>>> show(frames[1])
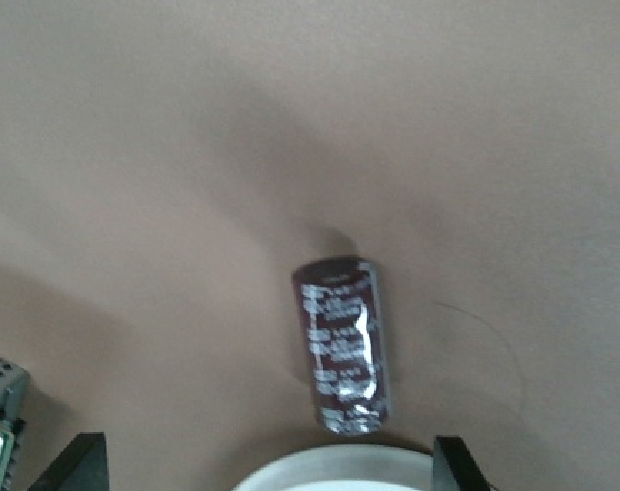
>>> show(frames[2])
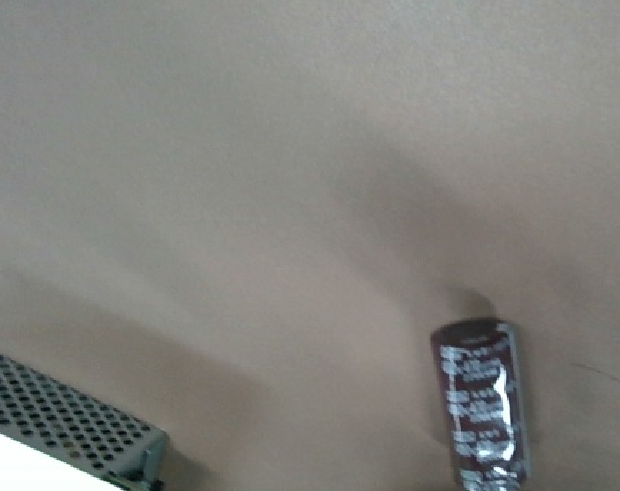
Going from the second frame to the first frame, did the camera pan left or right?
right
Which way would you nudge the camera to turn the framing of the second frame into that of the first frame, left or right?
right
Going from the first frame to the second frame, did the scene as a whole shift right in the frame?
yes
